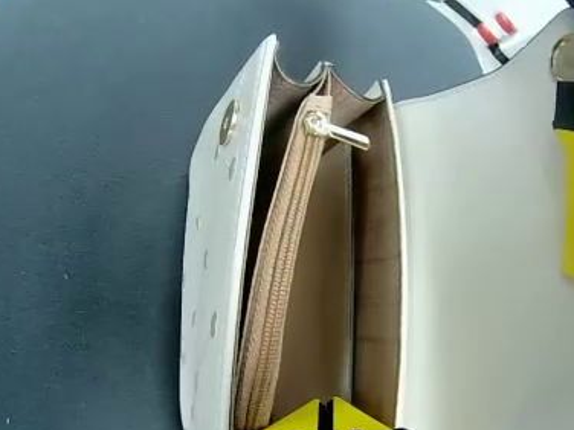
1. Say whether the spot at pixel (x=96, y=179) is located less than 30 cm from the camera that shot this.
yes
2. Depth of the spot at pixel (x=252, y=392) from the viewer, in cm?
8.1 cm
3. depth check: the spot at pixel (x=167, y=77) vs the spot at pixel (x=301, y=61), which is farther
the spot at pixel (x=301, y=61)
4. The spot at pixel (x=75, y=177) vs the spot at pixel (x=286, y=38), which is nearer the lens?
the spot at pixel (x=75, y=177)
